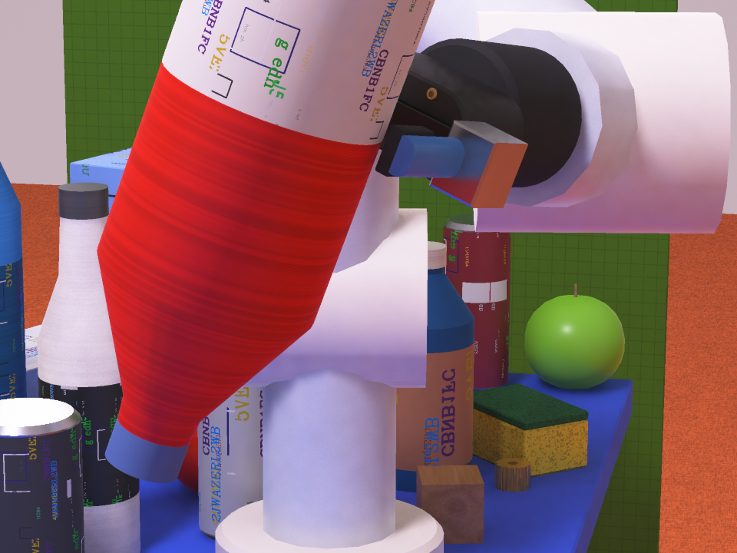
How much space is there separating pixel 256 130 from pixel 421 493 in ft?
2.112

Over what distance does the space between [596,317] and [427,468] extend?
34.2 centimetres

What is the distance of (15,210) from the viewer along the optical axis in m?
1.515

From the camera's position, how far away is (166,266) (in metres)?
0.822

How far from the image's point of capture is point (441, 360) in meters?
1.499

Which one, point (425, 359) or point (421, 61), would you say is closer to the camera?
point (421, 61)

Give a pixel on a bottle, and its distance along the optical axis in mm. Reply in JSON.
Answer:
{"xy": [240, 200], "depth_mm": 812}

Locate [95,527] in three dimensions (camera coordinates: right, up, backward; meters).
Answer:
(-0.166, -0.152, -1.365)

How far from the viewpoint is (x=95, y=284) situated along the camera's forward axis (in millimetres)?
1347

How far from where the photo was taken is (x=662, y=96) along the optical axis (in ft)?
3.324

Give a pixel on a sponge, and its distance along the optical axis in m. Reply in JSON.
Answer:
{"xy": [529, 429], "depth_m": 1.540}

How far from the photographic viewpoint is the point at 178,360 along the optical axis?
33.08 inches

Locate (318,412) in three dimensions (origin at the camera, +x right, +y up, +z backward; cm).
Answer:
(-2.8, -7.8, -128.8)

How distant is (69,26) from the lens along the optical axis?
205.6 cm

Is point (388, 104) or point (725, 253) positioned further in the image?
point (725, 253)

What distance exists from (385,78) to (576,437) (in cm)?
78.0

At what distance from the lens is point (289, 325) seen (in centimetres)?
84.0

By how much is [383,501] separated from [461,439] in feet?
0.702
